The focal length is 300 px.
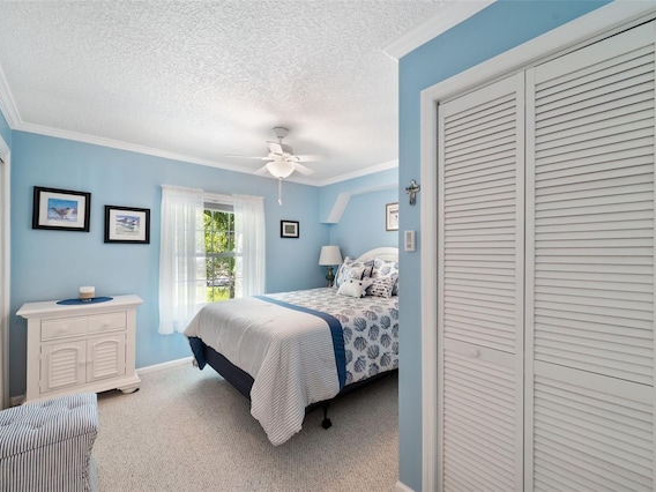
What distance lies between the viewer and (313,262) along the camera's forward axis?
493cm

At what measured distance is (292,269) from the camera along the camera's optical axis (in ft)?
15.4

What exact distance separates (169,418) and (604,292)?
9.74 ft

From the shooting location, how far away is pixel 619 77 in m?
0.93

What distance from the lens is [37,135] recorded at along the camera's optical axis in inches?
116

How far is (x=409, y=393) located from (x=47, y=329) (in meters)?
2.98

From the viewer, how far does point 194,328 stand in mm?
3147

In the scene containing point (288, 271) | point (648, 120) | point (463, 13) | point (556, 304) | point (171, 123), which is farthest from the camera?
point (288, 271)

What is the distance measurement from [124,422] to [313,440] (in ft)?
5.06

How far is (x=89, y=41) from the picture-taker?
168 centimetres

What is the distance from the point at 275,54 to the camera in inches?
67.5

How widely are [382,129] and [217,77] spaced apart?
147cm

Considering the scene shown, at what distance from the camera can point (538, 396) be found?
3.67ft

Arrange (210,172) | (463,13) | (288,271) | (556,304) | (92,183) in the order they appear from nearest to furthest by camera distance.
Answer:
(556,304) → (463,13) → (92,183) → (210,172) → (288,271)

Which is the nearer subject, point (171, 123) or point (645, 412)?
point (645, 412)

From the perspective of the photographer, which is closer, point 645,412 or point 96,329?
point 645,412

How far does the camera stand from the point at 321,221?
4.99 meters

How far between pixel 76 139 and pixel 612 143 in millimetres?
4093

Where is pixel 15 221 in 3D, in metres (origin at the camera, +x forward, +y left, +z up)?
(2.85, 2.77, 0.22)

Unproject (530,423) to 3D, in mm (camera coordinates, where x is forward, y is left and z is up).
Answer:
(1134, -791, -690)

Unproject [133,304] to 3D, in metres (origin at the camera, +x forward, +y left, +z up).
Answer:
(3.02, 1.86, -0.56)

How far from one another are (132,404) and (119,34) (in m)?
2.83

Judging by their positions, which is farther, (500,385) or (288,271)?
(288,271)
